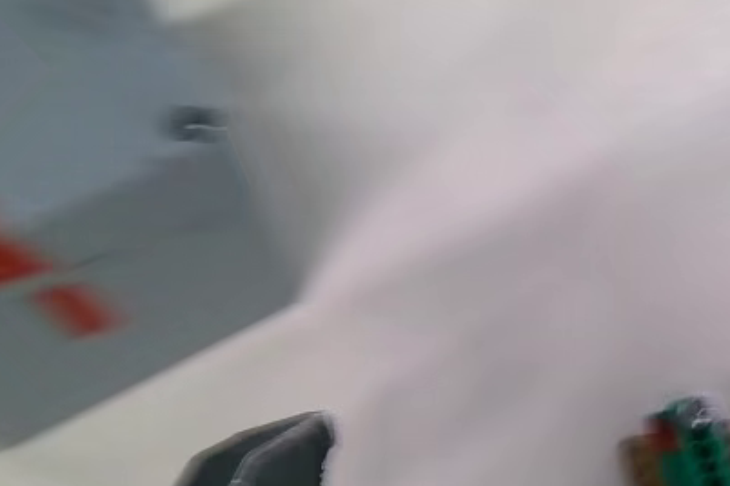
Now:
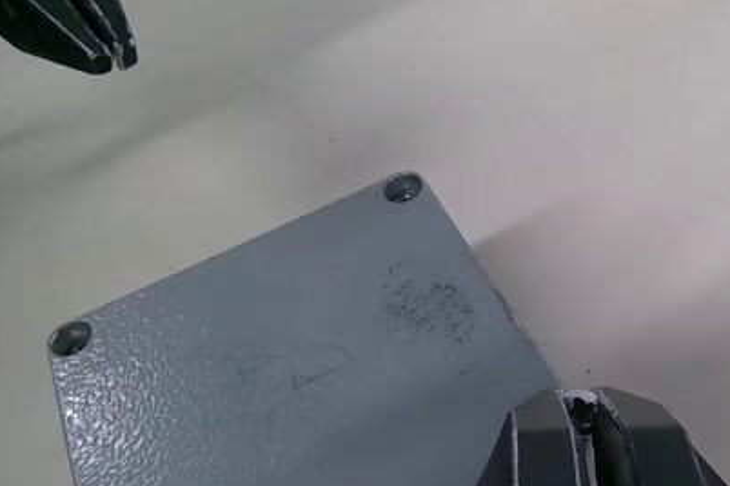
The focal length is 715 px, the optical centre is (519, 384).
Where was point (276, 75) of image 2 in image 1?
out of view
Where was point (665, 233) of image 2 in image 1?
[439, 25]
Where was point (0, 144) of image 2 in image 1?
out of view
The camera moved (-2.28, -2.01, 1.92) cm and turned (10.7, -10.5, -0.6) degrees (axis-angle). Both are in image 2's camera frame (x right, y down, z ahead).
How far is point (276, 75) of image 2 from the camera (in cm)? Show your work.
In image 1: out of view, so can't triangulate
Estimated depth ~ 24.0 cm
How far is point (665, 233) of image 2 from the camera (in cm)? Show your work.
In image 1: (439, 25)
Lens distortion: small
Without the rotation = (439, 25) rotated by (-10.7, 10.5, 0.6) degrees = (575, 180)
Shift in x = 575 - 665 = -90 px
Pixels from centre = 575 - 519 = 56 px
Depth = (focal length * move right - pixels from centre * move ahead) / shift = (715 * (-2.28) - 56 * 1.92) / (-90) = (-1630.2 - 107.52) / (-90) = -1737.72 / (-90) = 19.3 cm
